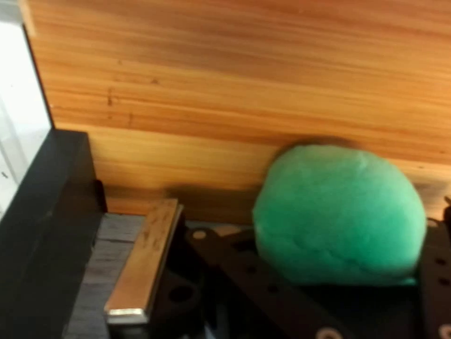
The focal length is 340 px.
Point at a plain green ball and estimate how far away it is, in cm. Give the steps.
Location: (340, 221)
Edges: (253, 214), (425, 216)
Size in pixels = sqrt((425 - 253)^2 + (216 - 214)^2) = 172 px
Real size ≈ 5.1 cm
Distance from the camera = focal length * real size / size in pixels = 340 * 5.1 / 172 = 10.1 cm
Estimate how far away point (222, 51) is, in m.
0.098
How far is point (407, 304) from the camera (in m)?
0.076
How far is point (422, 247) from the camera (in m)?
0.098
